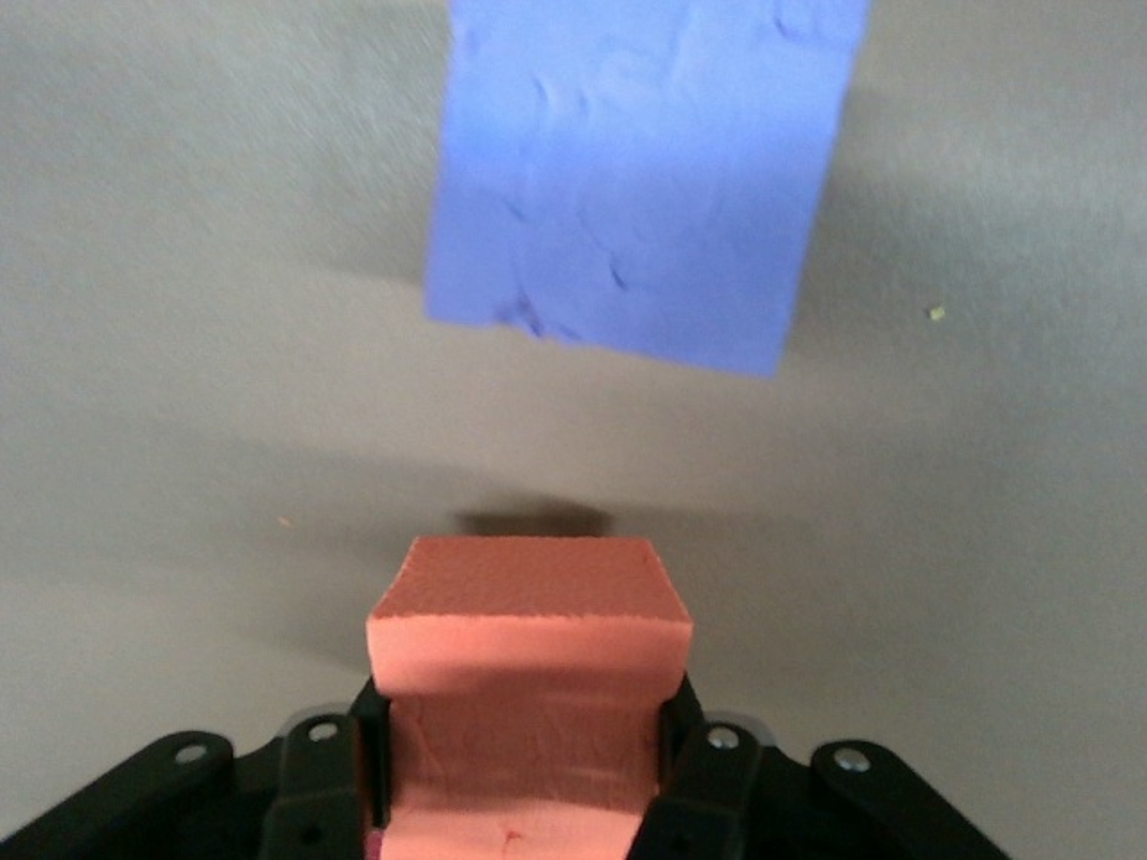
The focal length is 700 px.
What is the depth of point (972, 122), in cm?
15.7
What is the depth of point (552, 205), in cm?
11.2
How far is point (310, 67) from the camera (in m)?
0.158
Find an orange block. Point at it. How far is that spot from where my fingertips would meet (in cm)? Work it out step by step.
Where the fingertips would meet: at (535, 700), depth ~ 16.4 cm
Orange block: at (527, 654), depth ~ 13.0 cm
Ahead = object depth - fingertip depth = 13.0 - 16.4 = -3.4 cm
Right of the fingertips ~ 0.1 cm
Down from the fingertips ~ -2.2 cm
Straight-line distance = sqrt(ahead**2 + right**2 + down**2) = sqrt((-3.4)**2 + 0.1**2 + (-2.2)**2) = 4.1 cm
